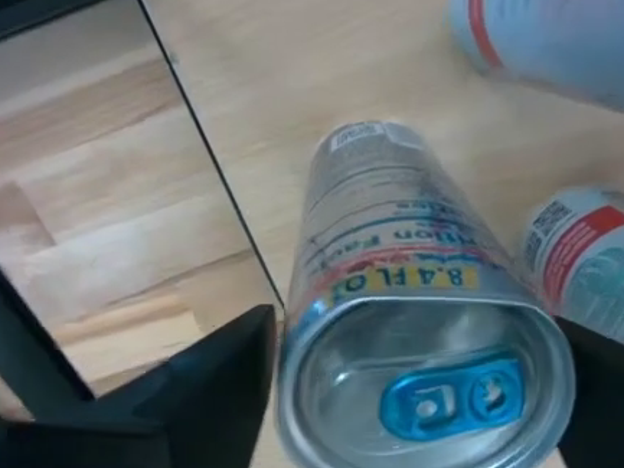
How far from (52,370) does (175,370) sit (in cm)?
1.9

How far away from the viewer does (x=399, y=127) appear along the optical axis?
180mm

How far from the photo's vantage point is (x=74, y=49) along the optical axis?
0.742 feet

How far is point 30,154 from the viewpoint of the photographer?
0.246m

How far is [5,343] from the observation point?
0.239 ft

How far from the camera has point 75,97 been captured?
23.4 centimetres

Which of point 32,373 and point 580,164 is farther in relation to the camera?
point 580,164

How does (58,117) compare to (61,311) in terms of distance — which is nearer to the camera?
(58,117)

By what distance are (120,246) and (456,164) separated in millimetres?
183

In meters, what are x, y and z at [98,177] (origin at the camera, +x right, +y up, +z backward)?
(-0.108, 0.028, -0.249)

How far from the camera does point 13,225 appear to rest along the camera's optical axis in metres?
0.262

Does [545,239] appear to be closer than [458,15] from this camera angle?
No

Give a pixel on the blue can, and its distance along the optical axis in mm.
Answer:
(418, 370), 75 mm

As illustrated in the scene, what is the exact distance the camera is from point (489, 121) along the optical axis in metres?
0.186

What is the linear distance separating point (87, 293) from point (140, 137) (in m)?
0.099

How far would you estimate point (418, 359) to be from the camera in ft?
0.247

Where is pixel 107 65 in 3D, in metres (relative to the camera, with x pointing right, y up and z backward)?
(-0.094, 0.078, -0.228)

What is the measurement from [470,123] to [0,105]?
0.219 meters
